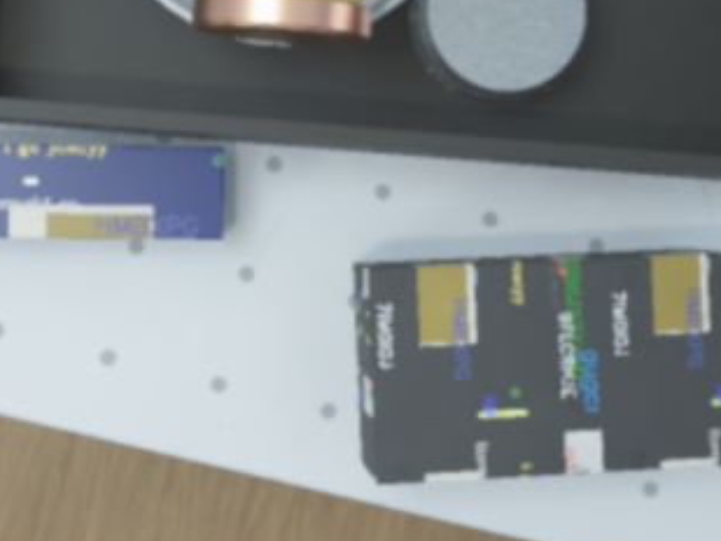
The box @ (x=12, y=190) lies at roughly 65.0 cm from the camera.
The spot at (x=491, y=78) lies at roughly 67.4 cm from the camera.
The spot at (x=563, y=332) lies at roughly 66.2 cm from the camera.
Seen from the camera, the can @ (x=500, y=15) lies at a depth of 67.3 cm.
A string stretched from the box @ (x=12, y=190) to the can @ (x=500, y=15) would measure 24.7 cm.
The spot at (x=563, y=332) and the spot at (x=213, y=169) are 18.0 cm apart.
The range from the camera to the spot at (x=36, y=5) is 68.0 cm.
